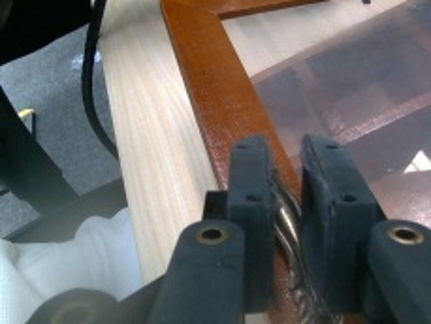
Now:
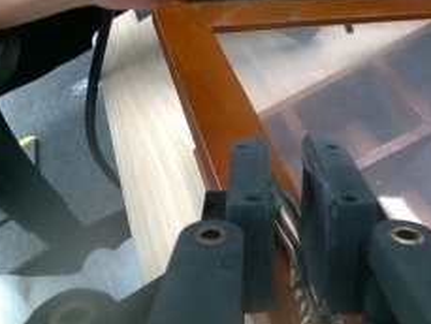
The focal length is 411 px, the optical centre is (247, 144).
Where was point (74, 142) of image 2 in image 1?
[72, 116]
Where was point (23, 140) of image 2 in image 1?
[21, 112]
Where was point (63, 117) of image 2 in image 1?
[61, 91]
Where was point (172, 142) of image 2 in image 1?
[173, 103]
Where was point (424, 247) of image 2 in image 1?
on the gripper
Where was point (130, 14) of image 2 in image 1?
out of view
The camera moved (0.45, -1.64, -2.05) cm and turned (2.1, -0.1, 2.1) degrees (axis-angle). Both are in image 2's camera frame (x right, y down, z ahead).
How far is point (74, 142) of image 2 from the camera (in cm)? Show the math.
Match in image 1: (72, 116)
Lens distortion: small
With the camera's turn undone = (72, 116) rotated by (-2.1, 0.1, -2.1) degrees = (72, 138)
Disparity in y = 138 - 142 = -4 px, too small to triangulate
Depth ≈ 149.7 cm
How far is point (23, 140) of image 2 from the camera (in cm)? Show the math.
Match in image 1: (21, 112)
Lens distortion: small
With the camera's turn undone = (21, 112) rotated by (-2.1, 0.1, -2.1) degrees = (22, 135)
Disparity in y = 135 - 140 = -5 px, too small to triangulate
Depth ≈ 160.1 cm
